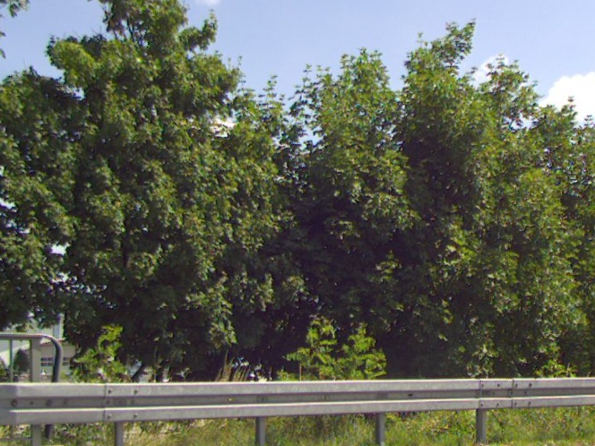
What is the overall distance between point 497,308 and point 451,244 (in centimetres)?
128

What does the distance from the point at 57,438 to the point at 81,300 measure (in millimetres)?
1661

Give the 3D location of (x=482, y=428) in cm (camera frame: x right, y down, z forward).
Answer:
(203, 216, 949)

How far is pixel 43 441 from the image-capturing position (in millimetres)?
6992

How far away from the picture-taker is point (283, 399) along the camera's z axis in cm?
789

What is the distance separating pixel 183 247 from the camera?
30.5ft

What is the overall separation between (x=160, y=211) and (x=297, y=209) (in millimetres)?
3051

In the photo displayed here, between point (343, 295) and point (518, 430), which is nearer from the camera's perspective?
point (518, 430)

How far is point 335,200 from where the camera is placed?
11686 mm

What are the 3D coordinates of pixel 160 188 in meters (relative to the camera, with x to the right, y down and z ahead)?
(-1.43, -0.34, 9.34)

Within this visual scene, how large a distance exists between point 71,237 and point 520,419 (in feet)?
17.6

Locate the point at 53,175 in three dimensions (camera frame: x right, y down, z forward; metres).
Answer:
(-2.50, -0.45, 9.18)

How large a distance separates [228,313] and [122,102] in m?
2.77

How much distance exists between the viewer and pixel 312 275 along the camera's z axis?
11815mm

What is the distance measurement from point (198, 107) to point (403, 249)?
10.9 ft

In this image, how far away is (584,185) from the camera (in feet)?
57.6

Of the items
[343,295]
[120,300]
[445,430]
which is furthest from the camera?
[343,295]

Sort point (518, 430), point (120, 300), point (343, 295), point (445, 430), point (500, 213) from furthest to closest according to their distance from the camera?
point (500, 213)
point (343, 295)
point (120, 300)
point (518, 430)
point (445, 430)

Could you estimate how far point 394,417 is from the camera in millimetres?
9450

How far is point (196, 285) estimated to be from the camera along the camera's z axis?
10013 mm

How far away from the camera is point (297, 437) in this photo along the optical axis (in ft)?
28.4

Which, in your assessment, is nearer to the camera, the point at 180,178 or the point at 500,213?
the point at 180,178

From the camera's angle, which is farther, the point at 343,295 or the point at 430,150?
the point at 430,150
